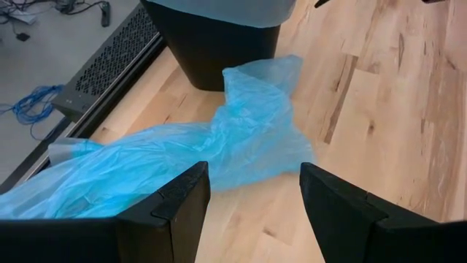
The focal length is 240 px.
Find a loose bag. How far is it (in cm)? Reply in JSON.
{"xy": [182, 161], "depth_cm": 25.0}
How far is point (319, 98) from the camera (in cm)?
39.6
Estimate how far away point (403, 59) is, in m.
0.422
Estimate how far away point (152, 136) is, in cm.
27.9
